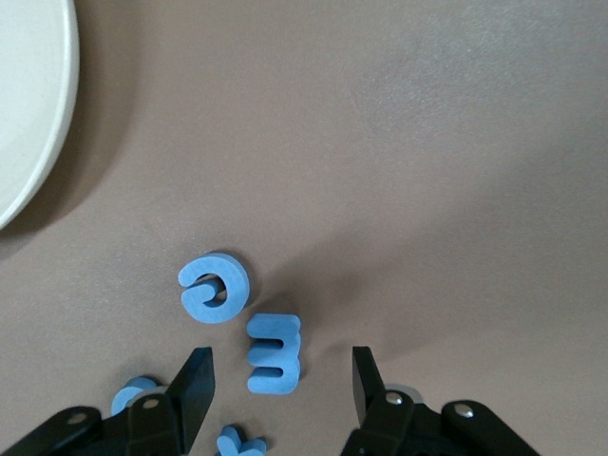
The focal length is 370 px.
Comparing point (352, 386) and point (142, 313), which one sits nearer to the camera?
point (352, 386)

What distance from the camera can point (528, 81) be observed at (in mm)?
150

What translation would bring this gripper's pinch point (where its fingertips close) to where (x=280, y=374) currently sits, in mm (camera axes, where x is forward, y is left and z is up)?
(3, 1, -6)

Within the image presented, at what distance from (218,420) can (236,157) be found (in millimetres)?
128

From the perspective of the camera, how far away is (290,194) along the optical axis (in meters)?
0.163

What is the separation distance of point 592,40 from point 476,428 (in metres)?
0.154

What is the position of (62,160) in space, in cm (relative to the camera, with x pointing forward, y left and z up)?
(16.9, 11.3, 3.2)

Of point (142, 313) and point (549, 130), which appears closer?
point (549, 130)

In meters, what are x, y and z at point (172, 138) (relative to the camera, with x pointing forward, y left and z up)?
(0.164, 0.060, 0.041)

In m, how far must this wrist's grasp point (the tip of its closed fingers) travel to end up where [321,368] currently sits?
0.021

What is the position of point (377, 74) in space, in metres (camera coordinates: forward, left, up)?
(0.154, -0.030, 0.065)

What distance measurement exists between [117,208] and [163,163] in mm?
31

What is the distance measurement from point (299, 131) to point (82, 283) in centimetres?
12.7

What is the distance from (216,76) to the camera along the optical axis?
0.159m

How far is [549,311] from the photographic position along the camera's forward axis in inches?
6.35

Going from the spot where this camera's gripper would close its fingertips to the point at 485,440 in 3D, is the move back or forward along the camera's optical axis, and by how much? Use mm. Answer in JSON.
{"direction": "back", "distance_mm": 72}

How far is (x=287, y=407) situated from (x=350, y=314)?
5.6 cm

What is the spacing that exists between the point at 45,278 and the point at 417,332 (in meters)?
0.180

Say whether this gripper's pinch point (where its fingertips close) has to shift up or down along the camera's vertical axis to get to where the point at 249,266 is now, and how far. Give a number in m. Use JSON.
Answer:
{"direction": "up", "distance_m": 0.043}

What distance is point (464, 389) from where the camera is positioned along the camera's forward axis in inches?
6.65

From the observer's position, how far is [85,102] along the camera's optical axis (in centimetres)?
16.5

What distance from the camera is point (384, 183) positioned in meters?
0.160

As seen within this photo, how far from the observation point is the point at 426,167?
15.7cm

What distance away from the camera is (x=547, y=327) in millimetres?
162
